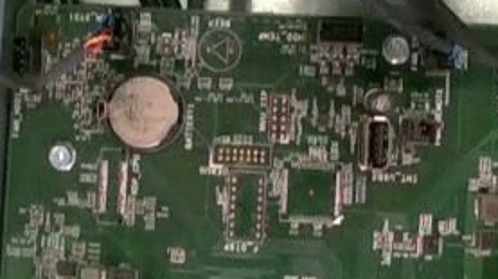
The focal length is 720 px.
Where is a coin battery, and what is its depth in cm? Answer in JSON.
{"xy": [142, 112], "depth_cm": 20.0}
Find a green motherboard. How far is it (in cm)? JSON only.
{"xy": [403, 216], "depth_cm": 20.3}
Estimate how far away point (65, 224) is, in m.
0.206
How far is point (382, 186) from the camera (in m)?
0.203
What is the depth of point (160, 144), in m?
0.203
